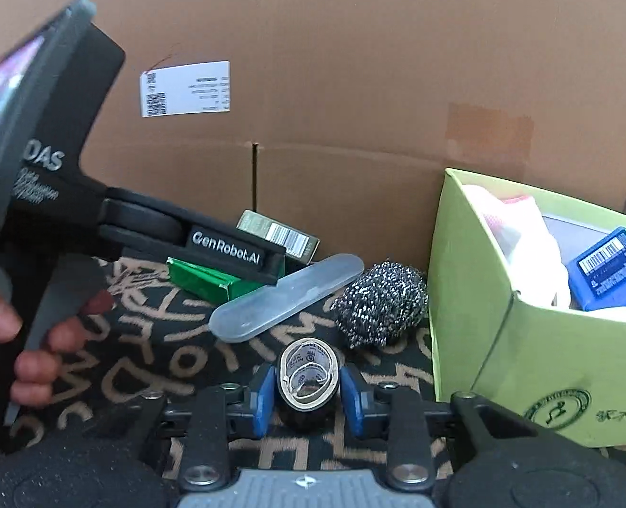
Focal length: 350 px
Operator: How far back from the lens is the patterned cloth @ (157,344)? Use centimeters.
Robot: The camera is 19.7 cm from the patterned cloth @ (157,344).
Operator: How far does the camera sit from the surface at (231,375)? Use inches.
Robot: About 7.2 in.
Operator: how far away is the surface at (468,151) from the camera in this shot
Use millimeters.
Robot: The depth is 268 mm.
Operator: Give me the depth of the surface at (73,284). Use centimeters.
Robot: 13.6 cm from the camera.
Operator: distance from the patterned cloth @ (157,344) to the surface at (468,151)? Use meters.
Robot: Close to 0.275 m.
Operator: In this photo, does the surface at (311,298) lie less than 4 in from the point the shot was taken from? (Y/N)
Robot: N.
